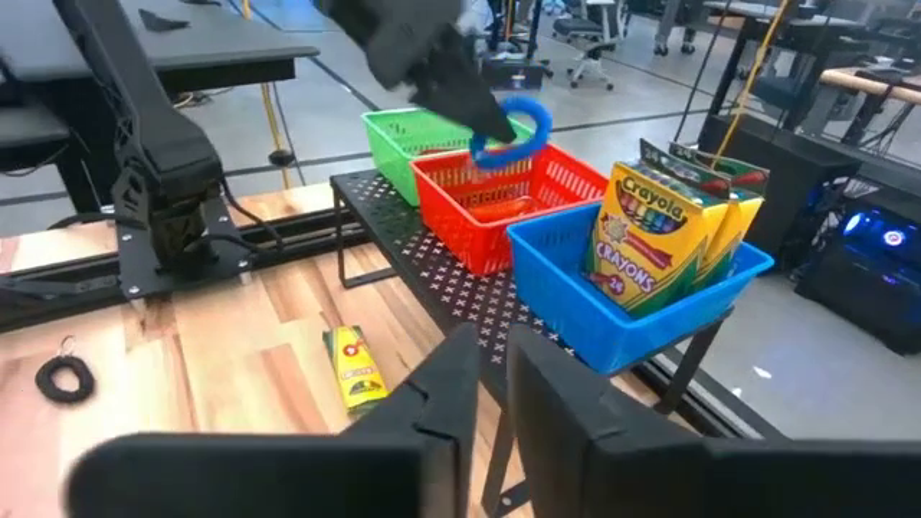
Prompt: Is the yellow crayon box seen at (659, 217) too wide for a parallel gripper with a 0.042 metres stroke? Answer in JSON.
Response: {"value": true}

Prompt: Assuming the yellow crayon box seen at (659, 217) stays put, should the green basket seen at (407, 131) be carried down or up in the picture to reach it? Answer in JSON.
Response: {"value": "down"}

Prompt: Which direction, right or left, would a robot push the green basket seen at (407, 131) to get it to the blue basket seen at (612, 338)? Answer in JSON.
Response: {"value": "right"}

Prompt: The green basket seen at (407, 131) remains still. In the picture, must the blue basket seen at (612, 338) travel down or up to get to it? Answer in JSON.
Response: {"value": "up"}

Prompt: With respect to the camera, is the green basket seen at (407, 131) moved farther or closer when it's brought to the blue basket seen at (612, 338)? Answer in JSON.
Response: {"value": "closer"}

